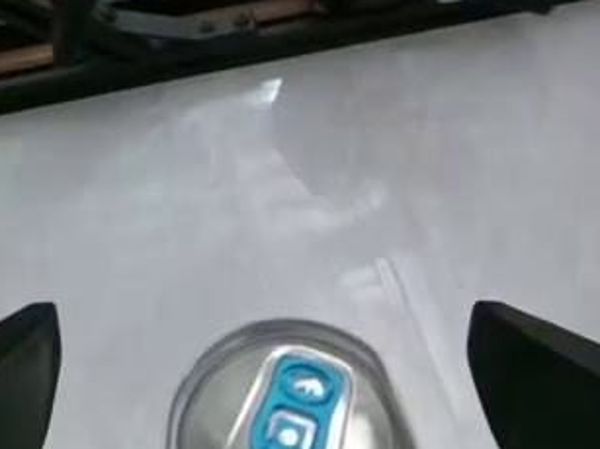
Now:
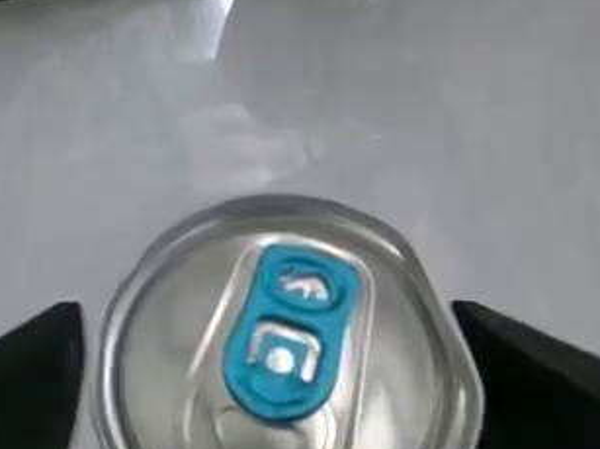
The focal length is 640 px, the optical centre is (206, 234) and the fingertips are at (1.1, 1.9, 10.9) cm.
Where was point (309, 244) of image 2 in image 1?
[312, 354]
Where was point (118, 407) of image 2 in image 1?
out of view
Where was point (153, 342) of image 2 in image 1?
[203, 420]
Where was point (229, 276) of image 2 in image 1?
[255, 377]
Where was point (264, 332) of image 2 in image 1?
[278, 417]
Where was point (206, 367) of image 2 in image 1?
[238, 441]
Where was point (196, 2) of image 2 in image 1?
[247, 96]
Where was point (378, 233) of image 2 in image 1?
[359, 348]
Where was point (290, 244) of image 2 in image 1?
[297, 355]
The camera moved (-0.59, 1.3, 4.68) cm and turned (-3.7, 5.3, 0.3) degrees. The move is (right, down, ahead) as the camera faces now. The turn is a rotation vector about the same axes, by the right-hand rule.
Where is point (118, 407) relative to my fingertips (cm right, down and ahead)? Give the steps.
Same point in image 1: out of view, so can't triangulate
Estimated depth ~ 9.0 cm
Right of the camera = (x - centre x) * depth / focal length = (118 - 206) * 9.0 / 640 = -1.2 cm
Down from the camera = (y - centre y) * depth / focal length = (407 - 234) * 9.0 / 640 = 2.4 cm
From the fingertips = (right, down, depth) - fingertips = (-1.2, 2.4, 9.0) - (1.1, 1.9, 10.9) = (-2.3, 0.5, -1.9) cm
Between the fingers? maybe
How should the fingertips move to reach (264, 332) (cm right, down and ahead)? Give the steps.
Same point in image 1: (278, 417)
Lens distortion: small
Corrected for the turn = (278, 417) rotated by (3.7, -5.3, -0.3) degrees = (219, 372)
Parallax in x = 219 - 264 = -45 px
Pixels from centre = 219 - 206 = 13 px
Depth = (focal length * move right - pixels from centre * move ahead) / parallax = (640 * (-0.59) - 13 * 4.68) / (-45) = (-377.6 - 60.84) / (-45) = -438.44 / (-45) = 9.7 cm
Right of the camera = (x - centre x) * depth / focal length = (264 - 206) * 9.7 / 640 = 0.9 cm
Down from the camera = (y - centre y) * depth / focal length = (332 - 234) * 9.7 / 640 = 1.5 cm
From the fingertips = (right, down, depth) - fingertips = (0.9, 1.5, 9.7) - (1.1, 1.9, 10.9) = (-0.2, -0.4, -1.2) cm
Between the fingers? yes
